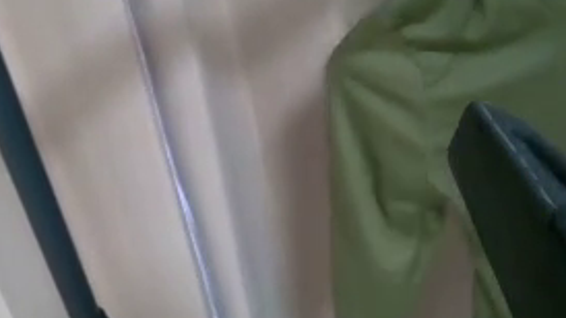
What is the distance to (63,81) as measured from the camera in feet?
1.738

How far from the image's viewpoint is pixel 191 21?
561 mm

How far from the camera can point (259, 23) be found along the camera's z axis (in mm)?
600

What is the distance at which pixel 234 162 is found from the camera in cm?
65.5

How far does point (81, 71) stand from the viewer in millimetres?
532

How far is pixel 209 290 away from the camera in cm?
70.7

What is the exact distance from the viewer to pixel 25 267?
0.605 metres

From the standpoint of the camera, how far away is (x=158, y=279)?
0.674 meters

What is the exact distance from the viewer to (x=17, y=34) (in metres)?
0.497

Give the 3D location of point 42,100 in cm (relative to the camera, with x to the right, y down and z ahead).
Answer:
(-19.9, -4.9, 53.3)
